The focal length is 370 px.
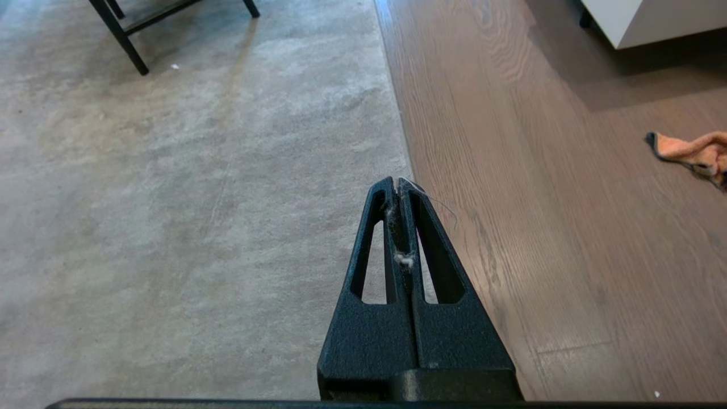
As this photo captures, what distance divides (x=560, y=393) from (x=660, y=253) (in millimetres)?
334

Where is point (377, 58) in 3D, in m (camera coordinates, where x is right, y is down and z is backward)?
(0.045, -0.437, -1.024)

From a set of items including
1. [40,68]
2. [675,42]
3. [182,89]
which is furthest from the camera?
[40,68]

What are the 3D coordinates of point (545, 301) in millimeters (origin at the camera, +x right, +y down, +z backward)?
(337, 162, -666)

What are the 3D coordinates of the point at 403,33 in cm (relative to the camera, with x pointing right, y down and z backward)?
(12.2, -52.6, -105.7)

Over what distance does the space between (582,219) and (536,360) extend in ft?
0.97

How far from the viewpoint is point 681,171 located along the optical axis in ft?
2.41

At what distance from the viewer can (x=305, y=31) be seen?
1128mm

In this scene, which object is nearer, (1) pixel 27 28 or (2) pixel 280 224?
(2) pixel 280 224

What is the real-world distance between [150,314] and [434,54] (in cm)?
94.9

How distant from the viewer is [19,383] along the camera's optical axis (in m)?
0.75

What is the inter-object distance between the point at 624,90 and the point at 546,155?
273 millimetres

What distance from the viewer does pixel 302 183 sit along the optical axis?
34.07 inches

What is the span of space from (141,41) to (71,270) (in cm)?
82.3

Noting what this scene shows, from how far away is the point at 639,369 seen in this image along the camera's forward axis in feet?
1.95

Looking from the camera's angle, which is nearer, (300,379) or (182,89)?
(300,379)

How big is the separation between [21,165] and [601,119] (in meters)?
1.53

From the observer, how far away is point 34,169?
1.02 metres

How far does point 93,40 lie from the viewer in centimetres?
129.2

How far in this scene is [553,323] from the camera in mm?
647

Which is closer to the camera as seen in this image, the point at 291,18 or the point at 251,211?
the point at 251,211

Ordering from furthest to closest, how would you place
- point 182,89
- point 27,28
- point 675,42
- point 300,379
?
point 27,28
point 182,89
point 675,42
point 300,379

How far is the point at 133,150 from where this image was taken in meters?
1.00
